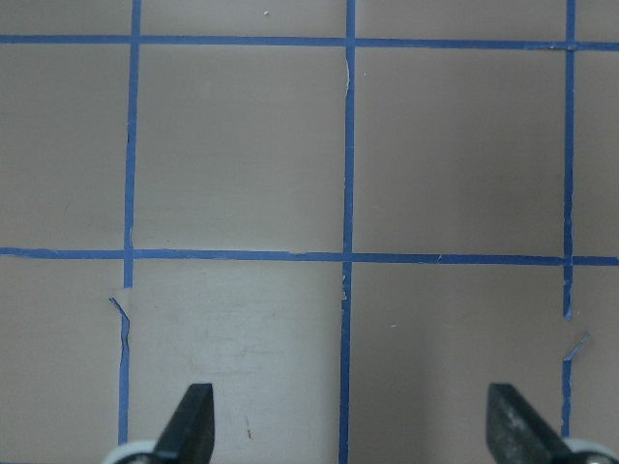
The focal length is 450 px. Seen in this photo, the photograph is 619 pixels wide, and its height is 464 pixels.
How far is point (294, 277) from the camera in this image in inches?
19.36

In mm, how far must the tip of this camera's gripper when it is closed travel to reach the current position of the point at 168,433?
67

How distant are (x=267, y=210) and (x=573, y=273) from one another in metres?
0.342

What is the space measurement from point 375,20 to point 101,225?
1.244ft

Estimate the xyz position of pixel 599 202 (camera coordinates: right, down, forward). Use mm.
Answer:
(315, -34, 492)

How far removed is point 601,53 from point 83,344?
0.655 m

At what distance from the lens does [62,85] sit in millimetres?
497

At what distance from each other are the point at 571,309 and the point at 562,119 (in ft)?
0.688

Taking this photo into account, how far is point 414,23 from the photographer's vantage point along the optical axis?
0.497m

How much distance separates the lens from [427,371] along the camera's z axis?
48.9cm

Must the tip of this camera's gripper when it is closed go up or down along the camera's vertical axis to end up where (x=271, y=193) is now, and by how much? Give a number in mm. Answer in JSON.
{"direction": "up", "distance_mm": 102}

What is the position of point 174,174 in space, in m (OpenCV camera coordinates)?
(-0.152, -0.065, 0.495)

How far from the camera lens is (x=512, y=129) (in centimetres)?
49.4

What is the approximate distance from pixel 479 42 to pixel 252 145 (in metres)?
0.276

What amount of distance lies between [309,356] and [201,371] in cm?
11.9

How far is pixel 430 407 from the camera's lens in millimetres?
488

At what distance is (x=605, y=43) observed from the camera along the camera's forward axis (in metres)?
0.495

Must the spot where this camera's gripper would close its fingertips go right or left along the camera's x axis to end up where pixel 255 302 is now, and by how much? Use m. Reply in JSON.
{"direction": "left", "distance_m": 0.074}

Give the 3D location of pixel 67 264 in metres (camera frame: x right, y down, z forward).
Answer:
(-0.270, 0.034, 0.493)

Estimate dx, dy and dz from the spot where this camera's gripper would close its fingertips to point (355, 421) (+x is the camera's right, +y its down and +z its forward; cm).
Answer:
(3.5, 14.7, 32.8)

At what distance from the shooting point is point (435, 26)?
1.631 ft

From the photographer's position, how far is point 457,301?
19.30 inches
